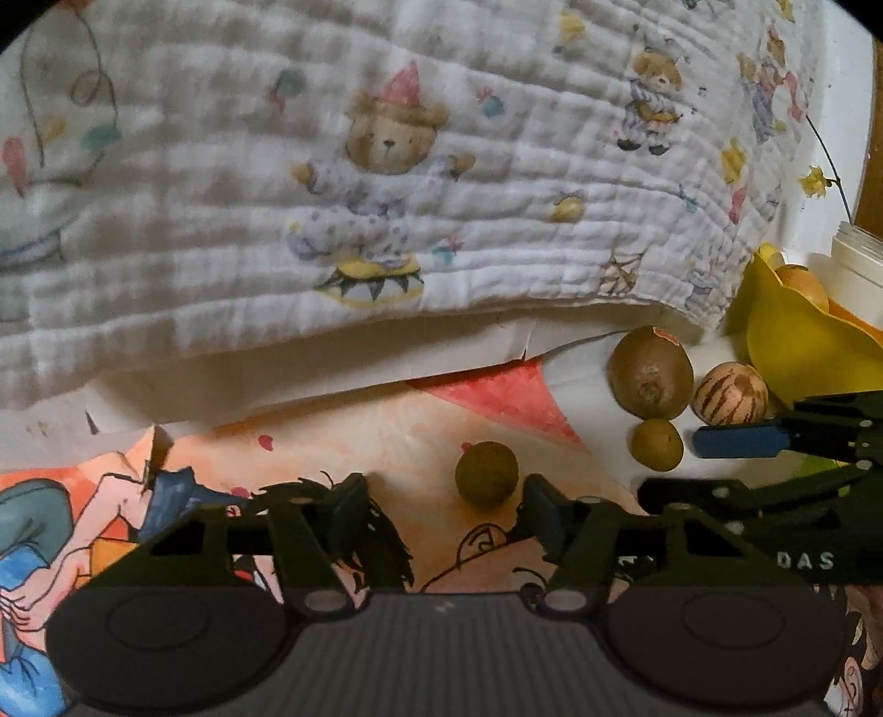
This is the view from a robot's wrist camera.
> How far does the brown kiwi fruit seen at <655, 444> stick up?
0.023 m
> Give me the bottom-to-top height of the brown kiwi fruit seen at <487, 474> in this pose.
0.020 m
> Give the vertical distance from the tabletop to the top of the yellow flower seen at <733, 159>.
0.166 m
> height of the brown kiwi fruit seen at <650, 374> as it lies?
0.046 m
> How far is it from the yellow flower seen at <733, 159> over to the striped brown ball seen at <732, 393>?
0.143 m
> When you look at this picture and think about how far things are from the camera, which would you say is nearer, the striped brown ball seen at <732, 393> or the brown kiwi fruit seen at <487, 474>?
the brown kiwi fruit
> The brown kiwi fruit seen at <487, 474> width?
0.028 m
